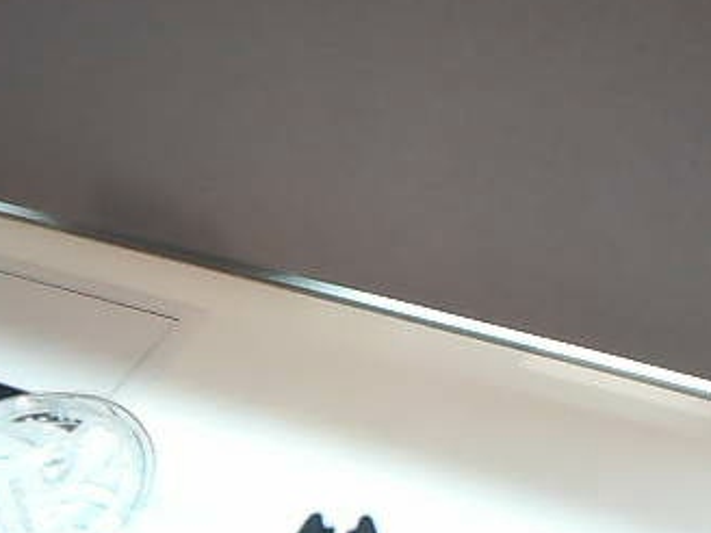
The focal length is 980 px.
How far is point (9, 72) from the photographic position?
1.961 ft

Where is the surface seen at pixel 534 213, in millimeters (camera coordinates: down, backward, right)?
(-27, -496, 91)

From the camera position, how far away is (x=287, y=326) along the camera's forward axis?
60.1 cm

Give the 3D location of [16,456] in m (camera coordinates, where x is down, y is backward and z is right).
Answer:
(0.070, -0.389, -0.126)

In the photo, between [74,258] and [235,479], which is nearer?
[235,479]

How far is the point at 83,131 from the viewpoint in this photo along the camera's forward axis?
602 millimetres

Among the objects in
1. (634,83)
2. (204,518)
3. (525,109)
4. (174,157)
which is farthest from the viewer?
(174,157)

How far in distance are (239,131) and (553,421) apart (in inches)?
9.17

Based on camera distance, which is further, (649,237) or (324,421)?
(324,421)

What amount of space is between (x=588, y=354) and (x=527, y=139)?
0.157 meters

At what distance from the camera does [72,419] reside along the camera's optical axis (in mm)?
400

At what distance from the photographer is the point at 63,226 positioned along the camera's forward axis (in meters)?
0.692

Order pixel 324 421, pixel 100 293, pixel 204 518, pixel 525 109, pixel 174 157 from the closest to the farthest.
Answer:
1. pixel 525 109
2. pixel 204 518
3. pixel 324 421
4. pixel 174 157
5. pixel 100 293

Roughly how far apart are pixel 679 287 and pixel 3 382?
37.2 centimetres

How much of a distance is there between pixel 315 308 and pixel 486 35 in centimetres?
22.9

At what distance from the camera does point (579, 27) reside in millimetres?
422

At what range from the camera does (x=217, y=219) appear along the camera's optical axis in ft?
1.976

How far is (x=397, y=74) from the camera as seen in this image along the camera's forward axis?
479mm

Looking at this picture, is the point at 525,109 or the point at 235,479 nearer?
the point at 525,109

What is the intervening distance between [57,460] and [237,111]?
22.4 centimetres

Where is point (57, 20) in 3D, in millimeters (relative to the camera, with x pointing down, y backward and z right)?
(-137, -554, -165)

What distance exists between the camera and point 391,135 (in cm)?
50.5

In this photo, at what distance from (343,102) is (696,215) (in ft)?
0.607
